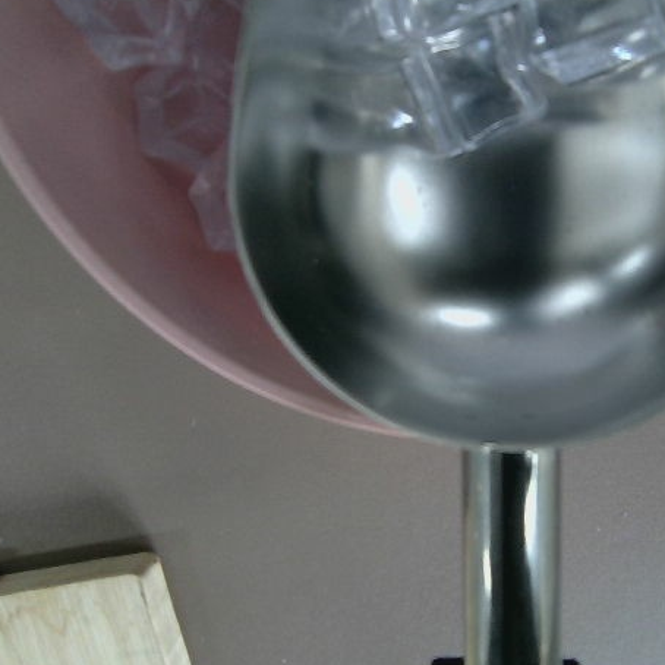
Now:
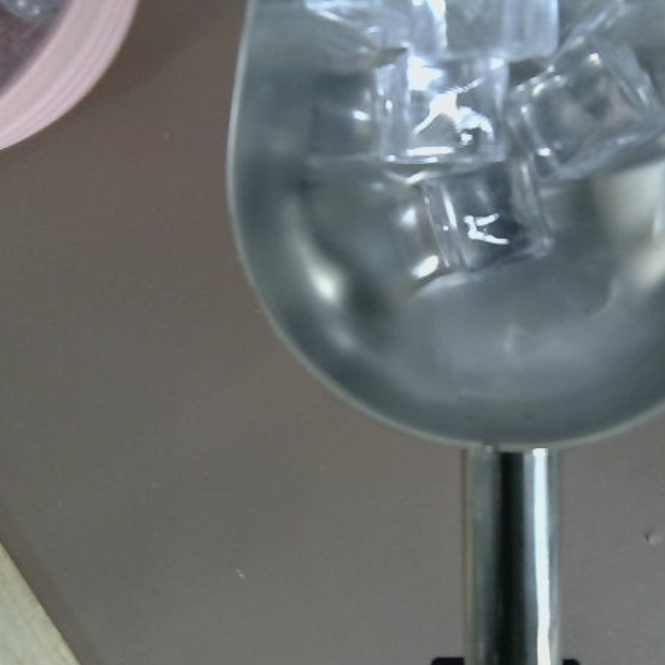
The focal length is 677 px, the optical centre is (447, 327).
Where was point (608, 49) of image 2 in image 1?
out of view
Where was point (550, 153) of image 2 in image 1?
moved
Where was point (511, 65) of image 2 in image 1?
out of view
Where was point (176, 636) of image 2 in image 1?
out of view
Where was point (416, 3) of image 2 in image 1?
out of view
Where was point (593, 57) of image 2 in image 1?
out of view
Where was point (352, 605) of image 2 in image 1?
out of view
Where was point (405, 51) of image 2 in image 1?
out of view
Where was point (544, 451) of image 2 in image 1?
on the gripper
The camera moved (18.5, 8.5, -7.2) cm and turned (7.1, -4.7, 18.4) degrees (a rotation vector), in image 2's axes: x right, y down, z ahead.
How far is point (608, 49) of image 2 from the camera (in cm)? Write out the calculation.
Same point in image 1: out of view, so can't triangulate
Depth by eye: about 13.5 cm
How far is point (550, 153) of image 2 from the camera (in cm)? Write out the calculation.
Same point in image 1: it moved, so can't triangulate
Depth by eye: about 12.7 cm
